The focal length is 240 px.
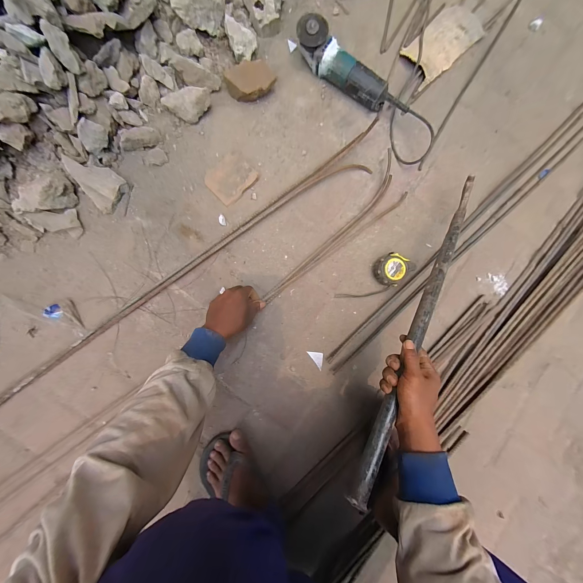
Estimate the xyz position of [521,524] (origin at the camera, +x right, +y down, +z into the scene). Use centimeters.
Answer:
(53.7, 54.2, 57.1)

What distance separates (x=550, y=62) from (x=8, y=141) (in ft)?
4.472

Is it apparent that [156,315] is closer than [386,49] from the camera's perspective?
Yes

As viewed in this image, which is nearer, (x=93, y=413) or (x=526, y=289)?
(x=93, y=413)

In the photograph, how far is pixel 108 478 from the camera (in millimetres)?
251

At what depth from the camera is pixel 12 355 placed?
0.494m

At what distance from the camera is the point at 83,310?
52.8cm

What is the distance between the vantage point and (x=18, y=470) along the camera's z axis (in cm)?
47.6

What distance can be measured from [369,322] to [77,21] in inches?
32.18

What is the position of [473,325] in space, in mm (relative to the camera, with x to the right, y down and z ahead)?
(448, 85, 603)

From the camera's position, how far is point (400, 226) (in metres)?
0.621

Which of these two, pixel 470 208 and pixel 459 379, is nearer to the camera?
pixel 459 379

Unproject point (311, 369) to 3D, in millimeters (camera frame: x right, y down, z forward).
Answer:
(47, 182, 569)

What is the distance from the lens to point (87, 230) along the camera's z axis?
541 millimetres

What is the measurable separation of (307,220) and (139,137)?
1.381 ft

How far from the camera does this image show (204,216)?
0.577 meters

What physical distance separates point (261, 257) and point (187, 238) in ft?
0.570

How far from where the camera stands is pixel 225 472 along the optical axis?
489 mm

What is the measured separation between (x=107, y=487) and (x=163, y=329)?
0.339 meters

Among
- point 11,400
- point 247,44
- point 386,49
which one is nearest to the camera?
point 11,400

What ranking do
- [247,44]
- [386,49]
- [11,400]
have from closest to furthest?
1. [11,400]
2. [247,44]
3. [386,49]

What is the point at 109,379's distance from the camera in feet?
1.728

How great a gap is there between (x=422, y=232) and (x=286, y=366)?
478 millimetres
